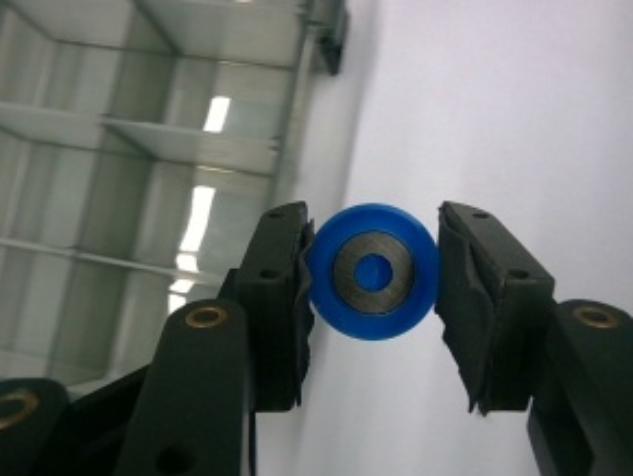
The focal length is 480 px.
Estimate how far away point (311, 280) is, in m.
0.09
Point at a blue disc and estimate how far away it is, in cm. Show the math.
Pixel: (383, 278)
Edges: (373, 204), (373, 339)
Size in pixels = 339 - 204 = 135 px
True size ≈ 2.7 cm
Distance = focal length * true size / size in pixels = 480 * 2.7 / 135 = 9.6 cm
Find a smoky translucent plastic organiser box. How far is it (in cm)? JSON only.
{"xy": [112, 151], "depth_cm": 17.6}
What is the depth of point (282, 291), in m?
0.08
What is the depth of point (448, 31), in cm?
20.3
